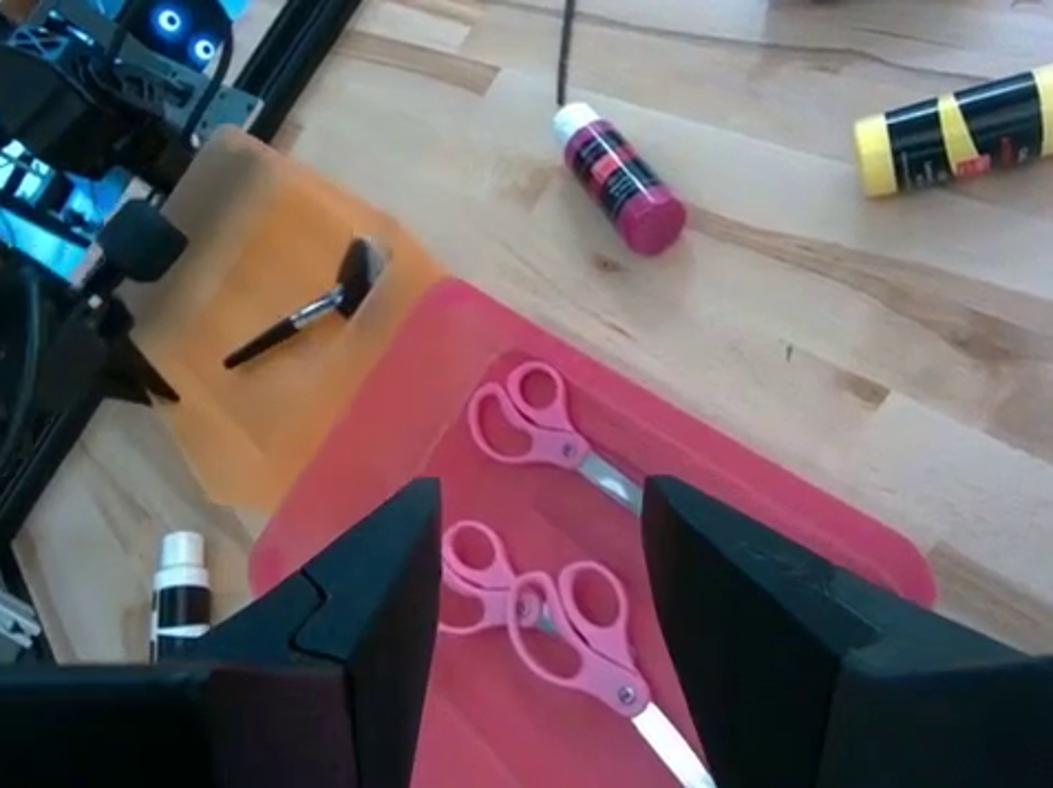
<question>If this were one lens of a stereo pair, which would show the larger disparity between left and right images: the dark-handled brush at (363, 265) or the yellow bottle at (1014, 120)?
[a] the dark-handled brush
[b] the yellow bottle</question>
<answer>[b] the yellow bottle</answer>
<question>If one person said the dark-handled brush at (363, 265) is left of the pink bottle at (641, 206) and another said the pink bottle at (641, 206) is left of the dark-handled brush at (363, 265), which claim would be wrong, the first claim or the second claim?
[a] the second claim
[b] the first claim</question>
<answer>[a] the second claim</answer>
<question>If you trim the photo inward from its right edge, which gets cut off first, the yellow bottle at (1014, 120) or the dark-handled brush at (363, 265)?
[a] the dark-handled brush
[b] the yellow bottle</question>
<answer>[b] the yellow bottle</answer>
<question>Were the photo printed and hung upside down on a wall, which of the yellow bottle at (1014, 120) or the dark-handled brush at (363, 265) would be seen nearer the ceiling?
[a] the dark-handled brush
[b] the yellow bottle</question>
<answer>[a] the dark-handled brush</answer>
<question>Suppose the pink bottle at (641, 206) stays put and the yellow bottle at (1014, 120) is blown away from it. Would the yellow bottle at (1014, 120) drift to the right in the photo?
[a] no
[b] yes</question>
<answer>[b] yes</answer>
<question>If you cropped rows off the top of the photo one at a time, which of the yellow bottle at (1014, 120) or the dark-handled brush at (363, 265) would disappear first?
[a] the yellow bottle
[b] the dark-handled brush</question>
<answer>[a] the yellow bottle</answer>
